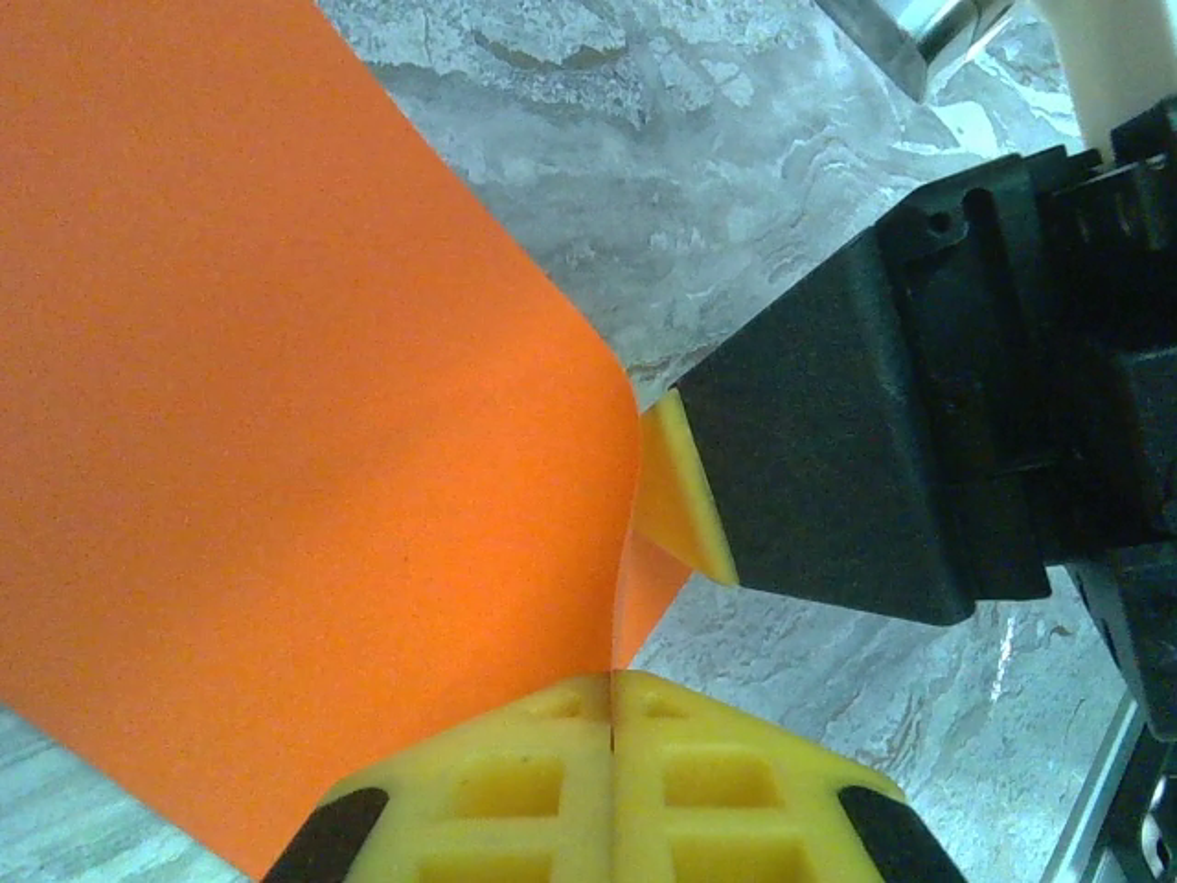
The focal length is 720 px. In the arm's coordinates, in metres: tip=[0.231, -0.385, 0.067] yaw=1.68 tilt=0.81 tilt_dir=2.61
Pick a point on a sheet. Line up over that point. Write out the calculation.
Sheet: pixel (276, 405)
Spot straight below the gripper: (465, 669)
Error right in the image ≈ -0.036 m
Error up in the image ≈ 0.046 m
Image right, in the arm's axes = (cos(yaw), sin(yaw)) = (cos(1.68), sin(1.68)) = (-0.109, 0.994)
Image up, in the arm's axes = (-sin(yaw), cos(yaw)) = (-0.994, -0.109)
Move = error right × image right + error up × image up = -0.036 × (-0.109, 0.994) + 0.046 × (-0.994, -0.109) = (-0.042, -0.041) m
New position = tip + move = (0.231, -0.385) + (-0.042, -0.041) = (0.189, -0.426) m
Length of the move = √((-0.042)² + (-0.041)²) = 0.059 m
Lined up to begin with (within 0.02 m)? 0.059 ≥ 0.02, so no
